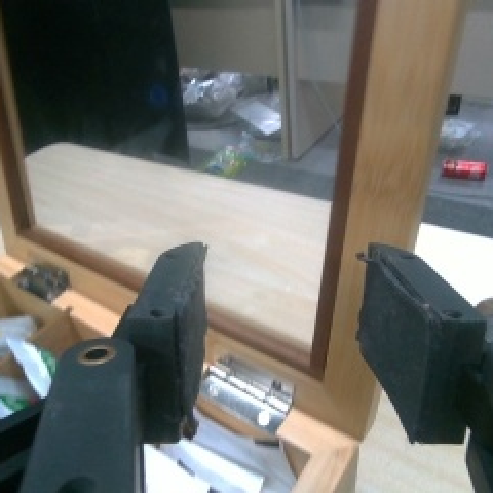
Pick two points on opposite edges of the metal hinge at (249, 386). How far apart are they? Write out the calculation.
Actual span ≈ 1.9 cm
Opposite edges: (235, 416), (258, 370)
Span in pixels = sqrt((258 - 235)^2 + (416 - 370)^2) = 51 px
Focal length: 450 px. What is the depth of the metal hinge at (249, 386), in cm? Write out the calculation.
Depth = focal length * actual span / span in pixels = 450 * 1.9 / 51 = 16.8 cm
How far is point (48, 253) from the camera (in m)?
0.239
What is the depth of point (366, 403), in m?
0.151
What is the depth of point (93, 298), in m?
0.225
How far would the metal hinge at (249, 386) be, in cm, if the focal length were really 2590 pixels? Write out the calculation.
Depth = focal length * actual span / span in pixels = 2590 * 1.9 / 51 = 96.5 cm
